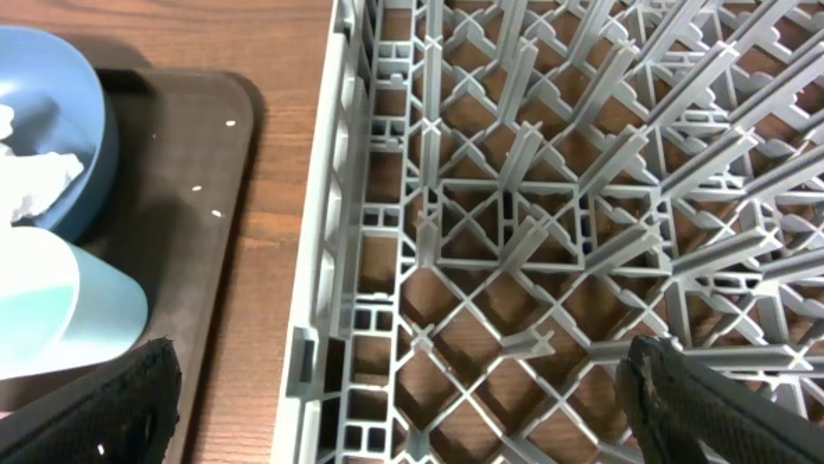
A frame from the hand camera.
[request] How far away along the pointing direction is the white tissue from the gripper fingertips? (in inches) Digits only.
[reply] 8.0
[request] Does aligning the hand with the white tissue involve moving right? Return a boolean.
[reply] False
